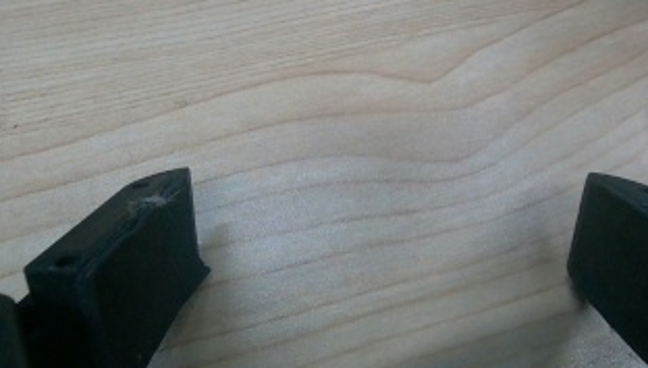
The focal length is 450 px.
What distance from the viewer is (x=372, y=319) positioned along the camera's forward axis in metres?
0.098

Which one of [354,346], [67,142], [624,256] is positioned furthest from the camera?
[67,142]

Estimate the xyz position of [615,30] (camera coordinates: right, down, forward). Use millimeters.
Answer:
(87, -46, 130)

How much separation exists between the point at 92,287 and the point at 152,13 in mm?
104

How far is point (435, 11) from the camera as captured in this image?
0.136 metres

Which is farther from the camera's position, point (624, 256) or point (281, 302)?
point (281, 302)

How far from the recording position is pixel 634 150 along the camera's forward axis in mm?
112

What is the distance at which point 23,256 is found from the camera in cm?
10.8

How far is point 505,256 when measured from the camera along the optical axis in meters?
0.102

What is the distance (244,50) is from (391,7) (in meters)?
0.047

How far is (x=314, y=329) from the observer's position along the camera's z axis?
9.7 cm

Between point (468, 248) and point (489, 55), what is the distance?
0.059m

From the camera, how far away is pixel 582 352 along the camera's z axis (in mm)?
92

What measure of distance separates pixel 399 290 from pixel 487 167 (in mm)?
39

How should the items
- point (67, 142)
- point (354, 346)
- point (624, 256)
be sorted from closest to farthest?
point (624, 256) < point (354, 346) < point (67, 142)

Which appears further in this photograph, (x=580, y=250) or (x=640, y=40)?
(x=640, y=40)

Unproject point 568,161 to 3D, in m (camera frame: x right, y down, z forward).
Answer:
(0.062, -0.006, 0.112)

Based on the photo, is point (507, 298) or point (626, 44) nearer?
point (507, 298)

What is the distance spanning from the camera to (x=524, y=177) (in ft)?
0.362

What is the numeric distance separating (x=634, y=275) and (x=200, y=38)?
0.404 feet

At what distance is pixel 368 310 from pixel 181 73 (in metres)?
0.084

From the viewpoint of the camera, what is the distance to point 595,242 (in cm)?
8.2

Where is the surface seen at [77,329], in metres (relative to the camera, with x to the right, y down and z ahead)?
(-0.034, 0.020, 0.064)
